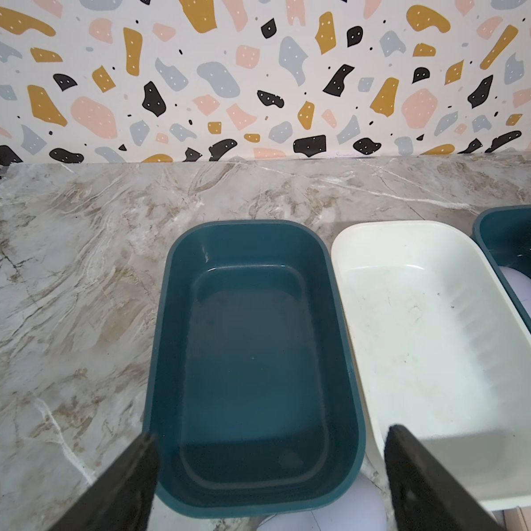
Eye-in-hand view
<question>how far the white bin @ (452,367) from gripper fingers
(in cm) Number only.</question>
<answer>29.3</answer>
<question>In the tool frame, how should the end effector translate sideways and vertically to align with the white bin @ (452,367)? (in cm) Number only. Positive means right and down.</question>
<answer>[19.5, 13.2]</answer>
